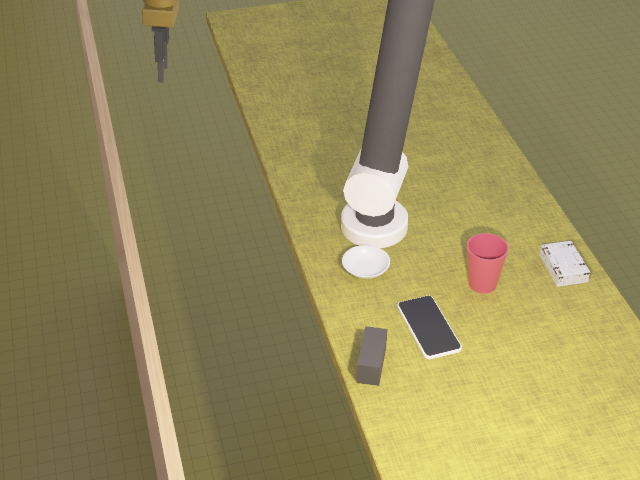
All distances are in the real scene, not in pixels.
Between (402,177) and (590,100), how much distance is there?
7.596 feet

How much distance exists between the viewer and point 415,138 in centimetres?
237.3

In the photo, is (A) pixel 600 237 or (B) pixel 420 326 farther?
(A) pixel 600 237

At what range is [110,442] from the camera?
287.5 cm

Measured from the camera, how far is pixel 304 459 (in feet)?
9.287

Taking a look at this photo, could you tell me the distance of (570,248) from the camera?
2048 mm

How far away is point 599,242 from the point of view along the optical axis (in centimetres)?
350.1

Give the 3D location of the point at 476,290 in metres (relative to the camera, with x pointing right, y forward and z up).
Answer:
(0.291, 1.992, -0.094)

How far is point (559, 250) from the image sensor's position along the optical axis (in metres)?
2.043

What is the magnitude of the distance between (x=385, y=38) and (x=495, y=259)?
0.442m

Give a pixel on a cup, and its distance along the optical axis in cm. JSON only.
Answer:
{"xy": [485, 261], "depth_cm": 192.6}

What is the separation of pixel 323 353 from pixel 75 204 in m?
1.097

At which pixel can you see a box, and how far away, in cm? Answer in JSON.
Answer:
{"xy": [564, 263], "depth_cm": 201.5}

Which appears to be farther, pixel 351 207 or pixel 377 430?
pixel 351 207

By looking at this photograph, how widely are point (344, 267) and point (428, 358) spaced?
26.0 cm

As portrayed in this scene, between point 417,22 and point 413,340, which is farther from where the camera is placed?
point 413,340

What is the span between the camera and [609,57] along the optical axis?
4.387m

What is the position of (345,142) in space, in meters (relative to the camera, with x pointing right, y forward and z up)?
(0.056, 2.362, 0.215)

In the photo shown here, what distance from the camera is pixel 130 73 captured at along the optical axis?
4298 millimetres
